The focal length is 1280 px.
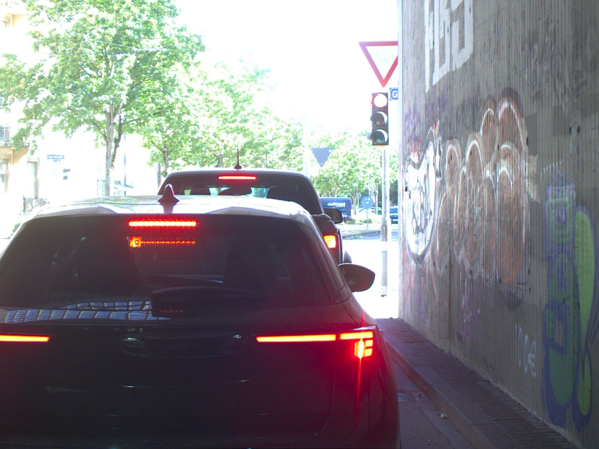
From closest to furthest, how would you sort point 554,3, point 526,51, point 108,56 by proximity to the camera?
point 554,3 < point 526,51 < point 108,56

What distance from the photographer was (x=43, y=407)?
14.2ft

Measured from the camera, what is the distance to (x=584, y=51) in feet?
24.3

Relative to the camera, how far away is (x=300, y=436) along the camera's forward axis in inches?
170

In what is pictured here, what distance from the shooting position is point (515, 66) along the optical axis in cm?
943

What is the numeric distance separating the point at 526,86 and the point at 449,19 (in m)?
3.73

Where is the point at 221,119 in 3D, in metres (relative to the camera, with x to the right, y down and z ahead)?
(-3.96, -5.33, 65.34)

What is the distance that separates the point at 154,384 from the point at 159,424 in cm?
15

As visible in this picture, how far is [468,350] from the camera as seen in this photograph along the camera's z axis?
37.9 feet

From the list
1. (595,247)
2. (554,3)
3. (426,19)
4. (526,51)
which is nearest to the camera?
(595,247)

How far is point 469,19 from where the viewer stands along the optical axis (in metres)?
11.4

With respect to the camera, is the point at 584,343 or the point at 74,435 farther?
the point at 584,343

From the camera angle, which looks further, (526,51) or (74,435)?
(526,51)

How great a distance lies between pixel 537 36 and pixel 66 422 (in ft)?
17.4

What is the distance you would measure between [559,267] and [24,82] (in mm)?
49730

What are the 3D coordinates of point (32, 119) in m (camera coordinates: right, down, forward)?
(-12.16, -4.75, 58.15)

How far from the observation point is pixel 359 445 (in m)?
4.39

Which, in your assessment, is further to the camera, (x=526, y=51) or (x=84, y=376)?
(x=526, y=51)

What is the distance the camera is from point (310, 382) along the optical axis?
4.41 meters

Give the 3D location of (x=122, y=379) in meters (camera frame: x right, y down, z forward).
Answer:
(-0.59, 0.52, 4.29)

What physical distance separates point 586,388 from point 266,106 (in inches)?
2789

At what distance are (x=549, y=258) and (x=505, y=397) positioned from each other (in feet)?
5.36

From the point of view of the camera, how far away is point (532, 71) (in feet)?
29.0
